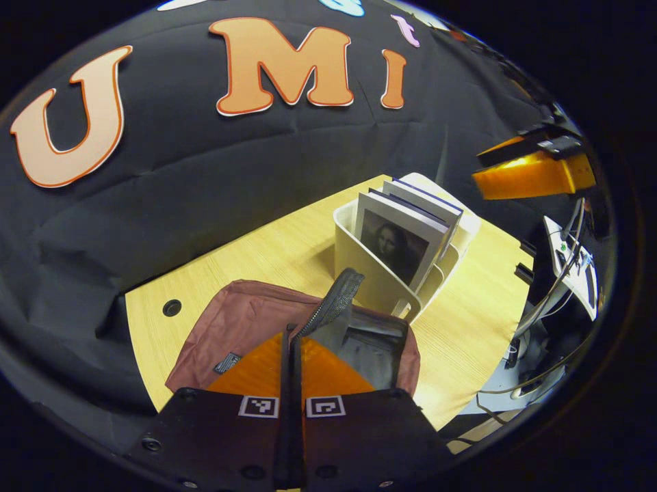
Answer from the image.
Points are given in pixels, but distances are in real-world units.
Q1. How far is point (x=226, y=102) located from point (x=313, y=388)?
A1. The direct distance between point (x=226, y=102) and point (x=313, y=388) works out to 472 millimetres.

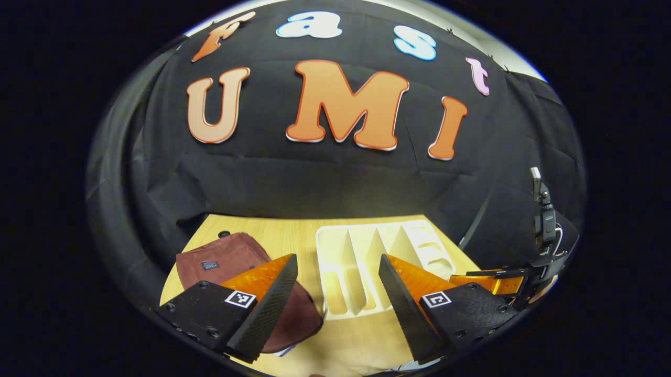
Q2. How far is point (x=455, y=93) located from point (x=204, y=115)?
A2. The direct distance between point (x=455, y=93) and point (x=204, y=115) works out to 911 millimetres.

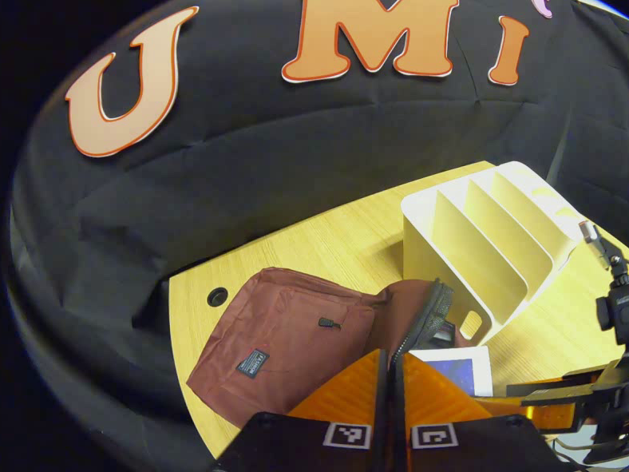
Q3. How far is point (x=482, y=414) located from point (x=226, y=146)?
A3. The direct distance between point (x=482, y=414) and point (x=226, y=146) works out to 508 millimetres.

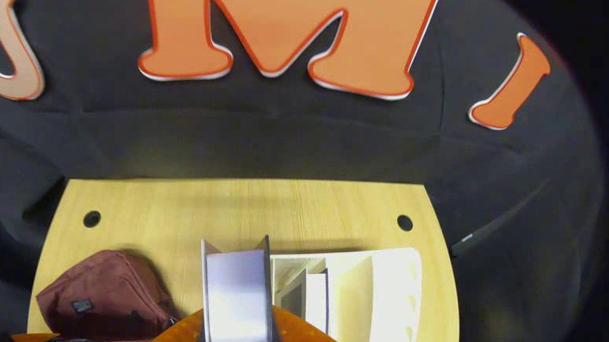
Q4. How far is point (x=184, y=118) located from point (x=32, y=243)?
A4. The direct distance between point (x=184, y=118) and point (x=32, y=243) works out to 708 millimetres.

